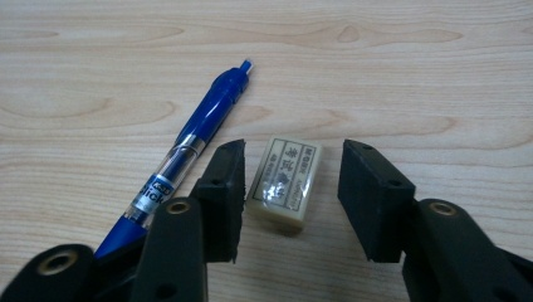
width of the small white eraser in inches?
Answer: About 0.8 inches, judging by the image.
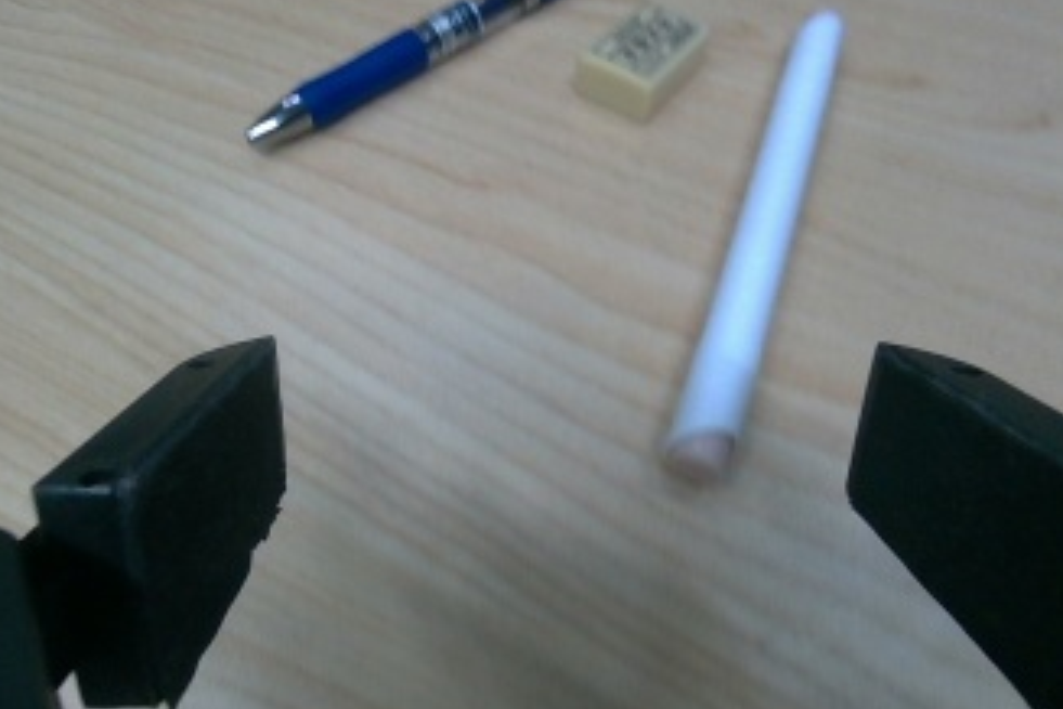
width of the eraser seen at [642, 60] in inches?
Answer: About 0.9 inches, judging by the image.
